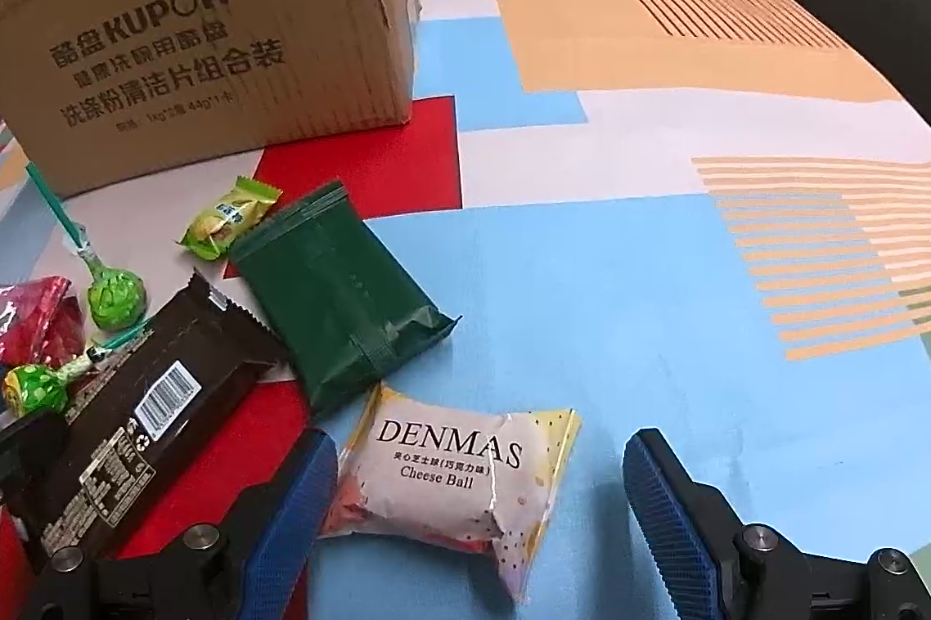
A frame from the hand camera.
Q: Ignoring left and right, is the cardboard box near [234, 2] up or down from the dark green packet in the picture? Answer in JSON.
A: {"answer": "up"}
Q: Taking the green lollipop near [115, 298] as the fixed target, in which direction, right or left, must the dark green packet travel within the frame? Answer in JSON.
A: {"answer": "left"}
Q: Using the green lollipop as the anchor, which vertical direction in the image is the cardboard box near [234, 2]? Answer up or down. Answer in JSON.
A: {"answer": "up"}
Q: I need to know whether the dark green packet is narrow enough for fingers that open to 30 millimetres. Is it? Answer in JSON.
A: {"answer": false}
